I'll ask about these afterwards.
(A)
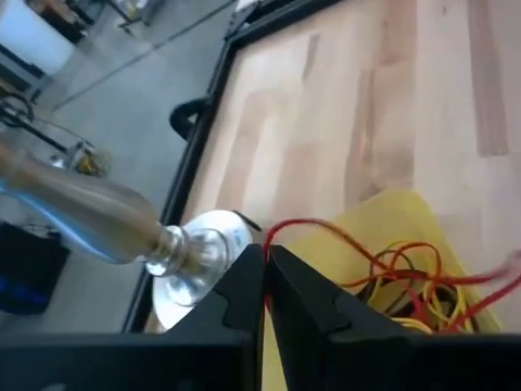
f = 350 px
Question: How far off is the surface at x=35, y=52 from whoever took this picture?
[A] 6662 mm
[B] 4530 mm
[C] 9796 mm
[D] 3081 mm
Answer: [B] 4530 mm

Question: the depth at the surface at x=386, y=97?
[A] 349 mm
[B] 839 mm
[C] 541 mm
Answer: [A] 349 mm

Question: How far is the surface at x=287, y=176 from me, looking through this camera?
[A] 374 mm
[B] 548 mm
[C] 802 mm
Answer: [A] 374 mm

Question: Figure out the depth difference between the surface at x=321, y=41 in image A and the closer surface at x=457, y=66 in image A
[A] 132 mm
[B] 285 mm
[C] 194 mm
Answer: [A] 132 mm

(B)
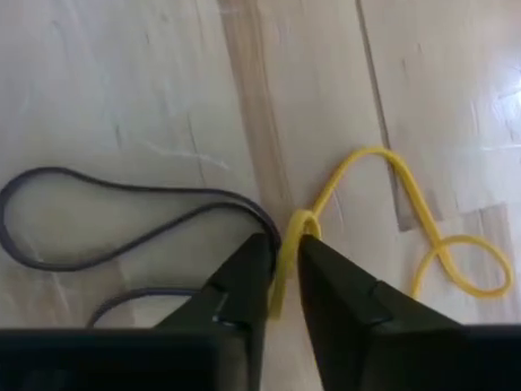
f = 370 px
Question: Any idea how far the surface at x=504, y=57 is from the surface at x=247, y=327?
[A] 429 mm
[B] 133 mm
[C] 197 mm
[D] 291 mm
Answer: [B] 133 mm

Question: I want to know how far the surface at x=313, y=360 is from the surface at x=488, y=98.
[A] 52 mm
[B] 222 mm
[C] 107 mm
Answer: [C] 107 mm

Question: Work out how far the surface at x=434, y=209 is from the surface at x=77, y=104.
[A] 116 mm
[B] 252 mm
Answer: [A] 116 mm

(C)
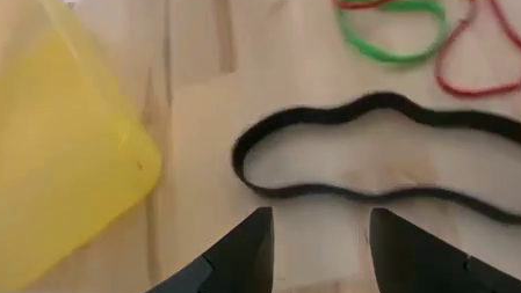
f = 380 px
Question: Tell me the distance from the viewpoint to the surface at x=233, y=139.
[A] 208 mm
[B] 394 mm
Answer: [A] 208 mm

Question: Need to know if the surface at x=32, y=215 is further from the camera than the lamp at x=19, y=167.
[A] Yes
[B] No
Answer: [B] No

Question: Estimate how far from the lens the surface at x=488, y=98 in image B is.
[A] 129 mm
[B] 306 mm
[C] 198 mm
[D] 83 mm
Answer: [A] 129 mm

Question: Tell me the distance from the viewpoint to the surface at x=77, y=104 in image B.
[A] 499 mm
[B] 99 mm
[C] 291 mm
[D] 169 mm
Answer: [B] 99 mm

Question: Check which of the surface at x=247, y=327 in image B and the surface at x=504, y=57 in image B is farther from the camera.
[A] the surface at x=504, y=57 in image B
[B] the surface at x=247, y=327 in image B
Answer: [A] the surface at x=504, y=57 in image B

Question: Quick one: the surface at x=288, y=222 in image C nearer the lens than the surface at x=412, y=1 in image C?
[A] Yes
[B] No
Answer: [A] Yes

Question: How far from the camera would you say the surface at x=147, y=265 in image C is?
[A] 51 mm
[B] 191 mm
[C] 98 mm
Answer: [B] 191 mm

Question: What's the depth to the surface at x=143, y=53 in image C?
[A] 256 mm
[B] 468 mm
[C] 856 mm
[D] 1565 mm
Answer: [A] 256 mm

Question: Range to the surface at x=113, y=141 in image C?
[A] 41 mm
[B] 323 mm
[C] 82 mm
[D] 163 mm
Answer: [D] 163 mm

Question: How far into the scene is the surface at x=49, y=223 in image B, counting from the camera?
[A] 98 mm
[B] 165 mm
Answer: [A] 98 mm

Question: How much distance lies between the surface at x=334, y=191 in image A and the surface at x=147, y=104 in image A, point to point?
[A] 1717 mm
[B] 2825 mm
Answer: [B] 2825 mm

